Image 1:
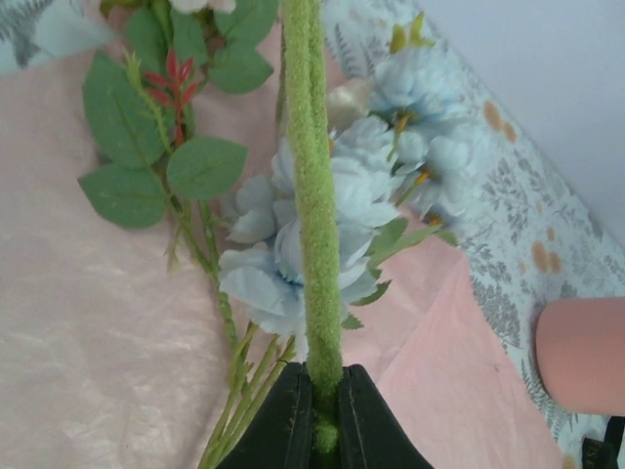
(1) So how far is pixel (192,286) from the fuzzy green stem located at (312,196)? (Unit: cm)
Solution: 17.5cm.
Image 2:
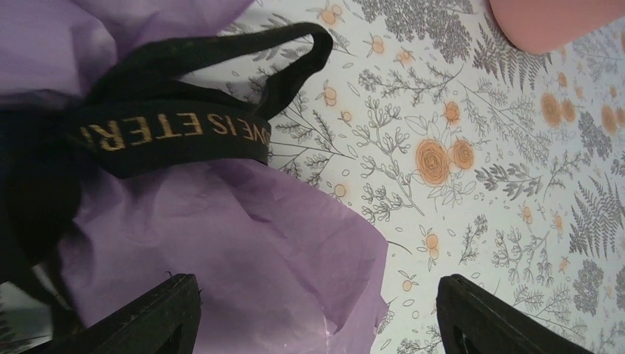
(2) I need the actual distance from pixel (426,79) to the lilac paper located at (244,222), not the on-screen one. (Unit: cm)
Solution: 22.4cm.
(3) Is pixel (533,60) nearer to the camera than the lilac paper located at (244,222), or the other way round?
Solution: The lilac paper located at (244,222).
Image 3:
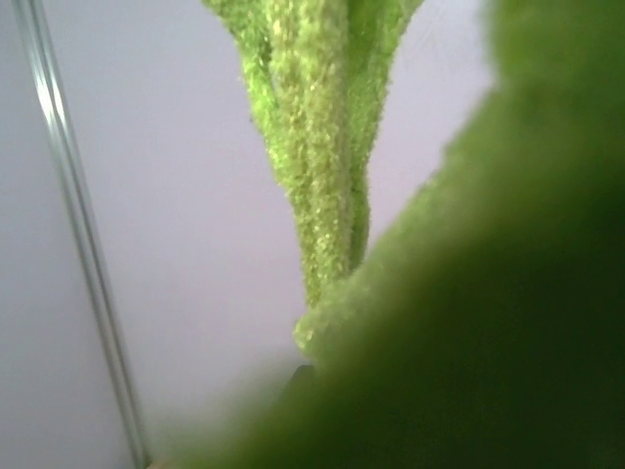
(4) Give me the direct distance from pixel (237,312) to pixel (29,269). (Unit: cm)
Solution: 35.0cm.
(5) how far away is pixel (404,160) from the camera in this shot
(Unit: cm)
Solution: 50.8cm.
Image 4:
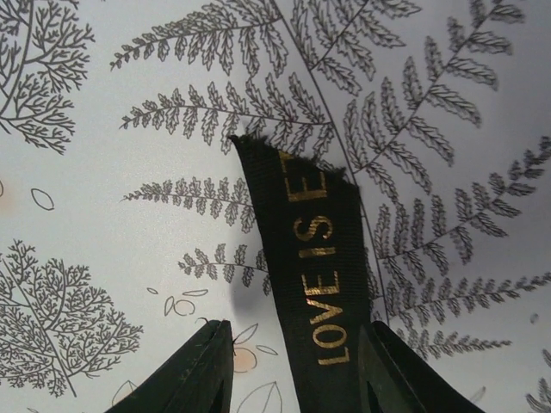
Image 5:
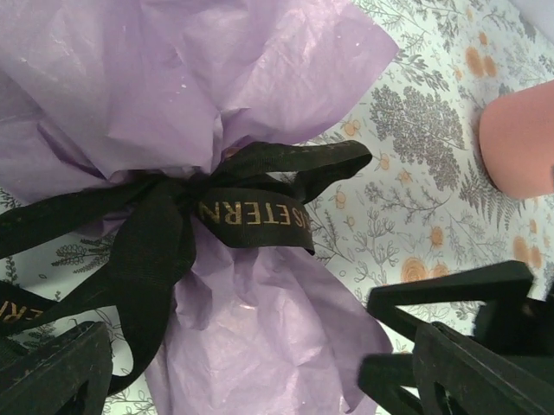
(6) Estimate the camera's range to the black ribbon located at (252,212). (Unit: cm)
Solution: 15.6cm.
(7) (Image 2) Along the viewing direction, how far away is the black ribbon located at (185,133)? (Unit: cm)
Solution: 11.1cm.
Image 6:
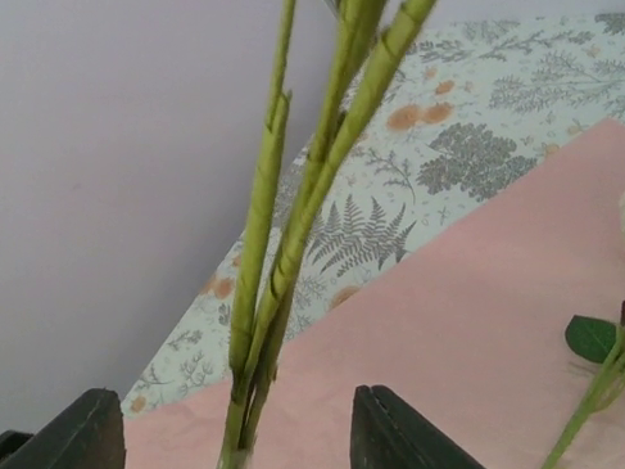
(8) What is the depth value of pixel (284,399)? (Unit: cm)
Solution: 51.3cm.
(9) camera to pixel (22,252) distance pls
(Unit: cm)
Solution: 54.2cm.
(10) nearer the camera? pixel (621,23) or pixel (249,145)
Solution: Pixel (621,23).
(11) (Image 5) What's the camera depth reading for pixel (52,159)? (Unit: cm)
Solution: 12.6cm.
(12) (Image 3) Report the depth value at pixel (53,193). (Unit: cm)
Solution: 74.6cm.
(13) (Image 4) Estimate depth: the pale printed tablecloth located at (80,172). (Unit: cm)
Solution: 8.9cm.
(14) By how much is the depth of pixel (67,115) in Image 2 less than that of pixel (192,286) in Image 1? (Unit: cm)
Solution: 12.8cm.
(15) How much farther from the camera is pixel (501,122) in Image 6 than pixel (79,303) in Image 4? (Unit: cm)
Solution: 46.3cm.
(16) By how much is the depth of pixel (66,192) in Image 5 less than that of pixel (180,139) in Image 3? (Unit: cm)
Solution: 52.3cm.
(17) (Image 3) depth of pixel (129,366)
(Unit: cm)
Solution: 85.2cm.
